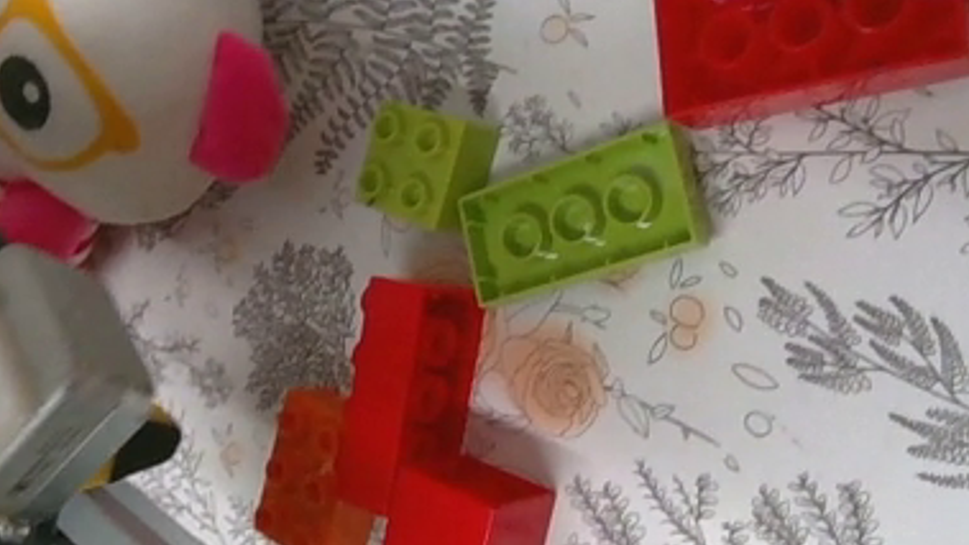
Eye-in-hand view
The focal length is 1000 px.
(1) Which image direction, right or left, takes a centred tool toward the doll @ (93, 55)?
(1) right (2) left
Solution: (2)
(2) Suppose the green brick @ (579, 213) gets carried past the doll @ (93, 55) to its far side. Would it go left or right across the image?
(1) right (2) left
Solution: (2)
